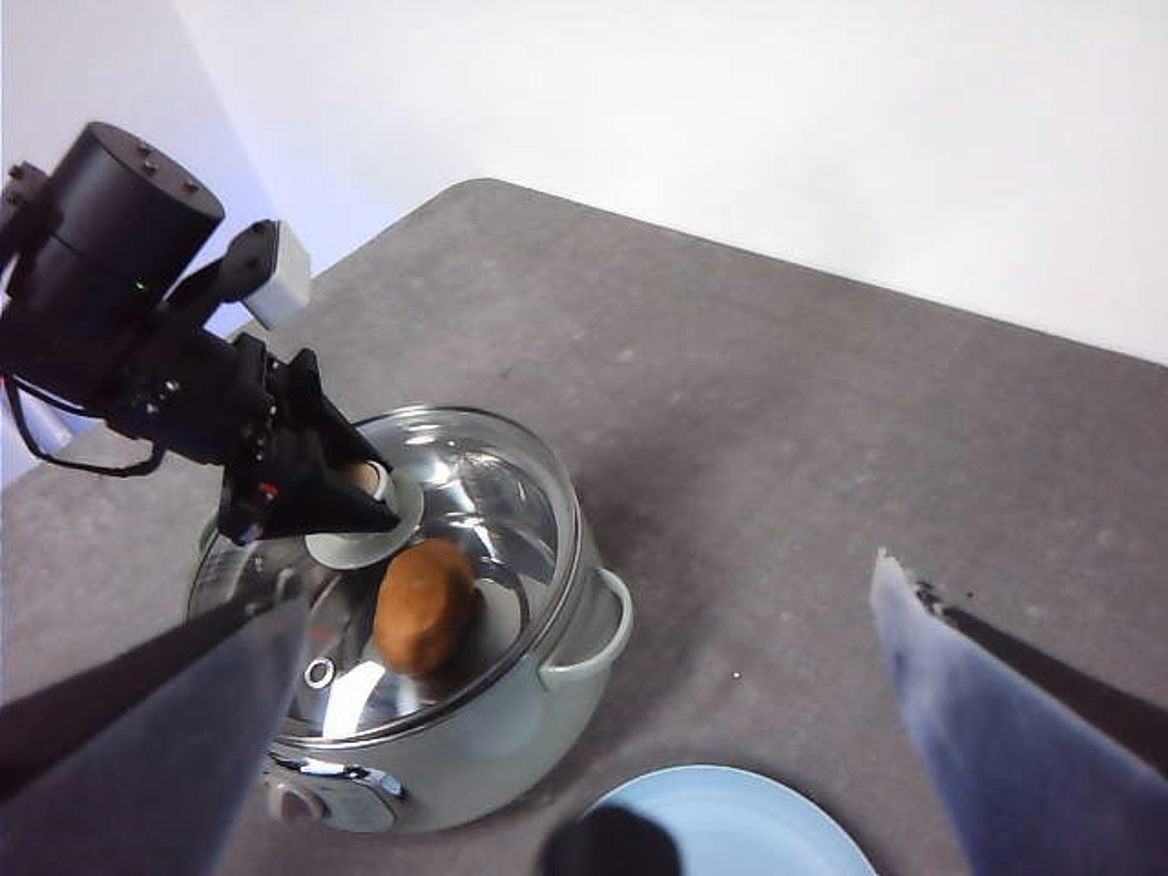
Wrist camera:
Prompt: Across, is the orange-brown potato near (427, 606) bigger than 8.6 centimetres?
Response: no

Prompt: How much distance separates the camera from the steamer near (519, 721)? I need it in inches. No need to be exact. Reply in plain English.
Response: The steamer near (519, 721) sits 18 inches from the camera.

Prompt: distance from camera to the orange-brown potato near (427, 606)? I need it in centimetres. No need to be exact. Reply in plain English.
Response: In this image, the depth of the orange-brown potato near (427, 606) is roughly 51 centimetres.

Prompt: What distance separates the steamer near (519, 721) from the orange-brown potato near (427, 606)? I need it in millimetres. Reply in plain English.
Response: The Euclidean distance from the steamer near (519, 721) to the orange-brown potato near (427, 606) measures 97 millimetres.

